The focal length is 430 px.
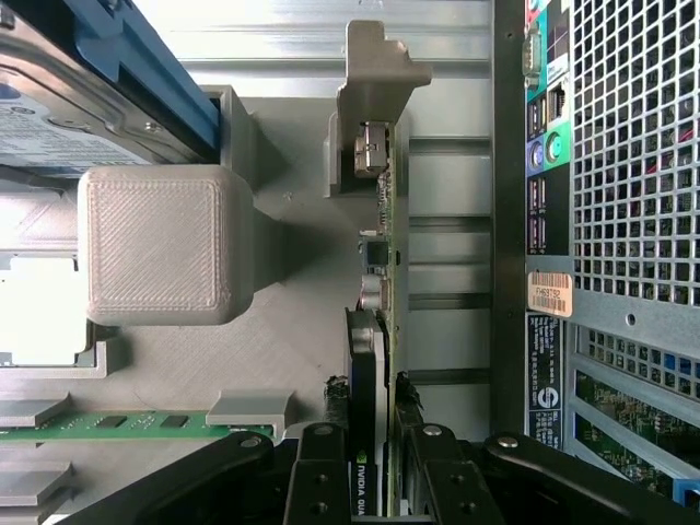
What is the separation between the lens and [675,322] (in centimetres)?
11.8

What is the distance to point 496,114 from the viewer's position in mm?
206

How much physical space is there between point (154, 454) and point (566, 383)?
0.208 meters

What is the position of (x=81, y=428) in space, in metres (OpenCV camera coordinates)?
(-0.122, 0.073, 0.195)

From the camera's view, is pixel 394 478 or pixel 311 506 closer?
pixel 311 506

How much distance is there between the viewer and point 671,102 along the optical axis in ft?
0.390

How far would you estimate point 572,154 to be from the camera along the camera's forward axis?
0.551ft

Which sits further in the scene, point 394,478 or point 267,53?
point 267,53

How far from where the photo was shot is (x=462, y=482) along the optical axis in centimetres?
8.1

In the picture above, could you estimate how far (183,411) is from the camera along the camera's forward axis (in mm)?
214

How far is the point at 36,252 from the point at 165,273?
170 mm

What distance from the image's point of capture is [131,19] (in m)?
0.100

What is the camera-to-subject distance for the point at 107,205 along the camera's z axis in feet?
0.246

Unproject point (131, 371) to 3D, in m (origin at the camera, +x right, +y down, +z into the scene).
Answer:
(-0.109, 0.052, 0.214)

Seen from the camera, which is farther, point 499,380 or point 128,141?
point 499,380

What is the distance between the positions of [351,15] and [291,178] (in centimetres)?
9.0

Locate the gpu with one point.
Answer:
[376,263]

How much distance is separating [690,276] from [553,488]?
6.9 centimetres
